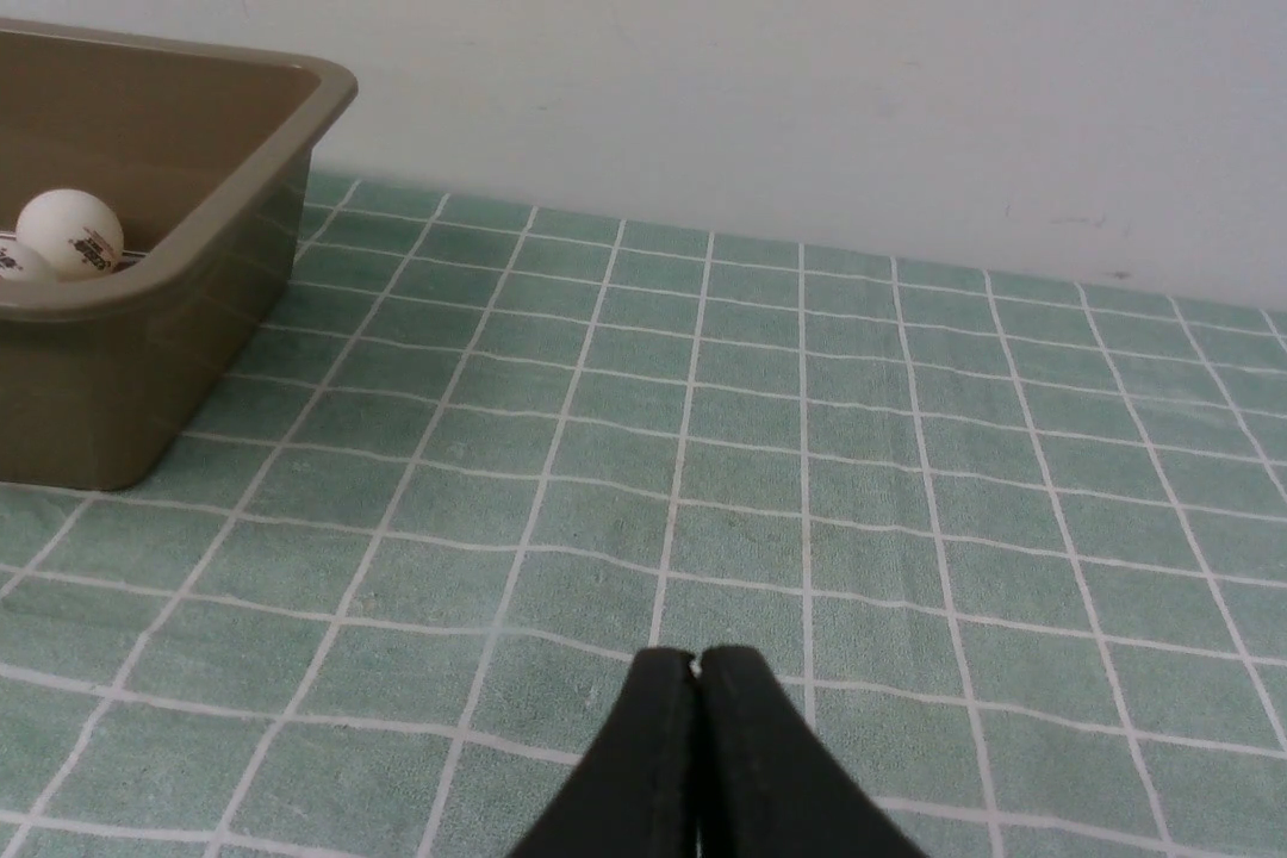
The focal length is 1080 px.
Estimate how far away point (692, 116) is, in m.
0.560
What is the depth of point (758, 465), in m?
0.420
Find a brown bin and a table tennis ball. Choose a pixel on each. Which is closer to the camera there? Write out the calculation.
Brown bin: at (44, 377), depth ≈ 32.2 cm
Table tennis ball: at (64, 228), depth ≈ 45.0 cm
Depths: 32.2 < 45.0
Answer: brown bin
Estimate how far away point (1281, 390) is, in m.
0.512
